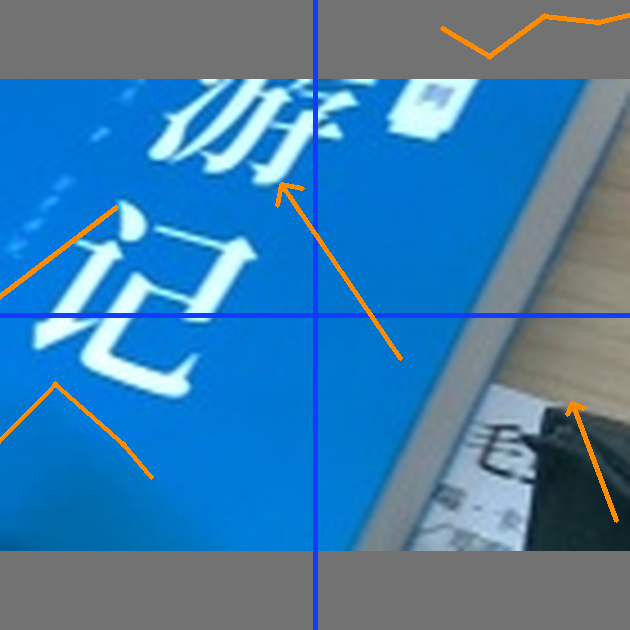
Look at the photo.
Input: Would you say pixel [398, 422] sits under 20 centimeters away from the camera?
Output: Yes.
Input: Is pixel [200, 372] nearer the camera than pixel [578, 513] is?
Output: No.
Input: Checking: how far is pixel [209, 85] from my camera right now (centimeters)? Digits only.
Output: 13.7
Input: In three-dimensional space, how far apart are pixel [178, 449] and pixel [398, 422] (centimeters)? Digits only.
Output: 2.5
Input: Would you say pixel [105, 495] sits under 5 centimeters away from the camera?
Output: No.
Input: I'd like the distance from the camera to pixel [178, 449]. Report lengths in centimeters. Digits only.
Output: 9.2
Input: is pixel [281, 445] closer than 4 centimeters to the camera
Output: No.
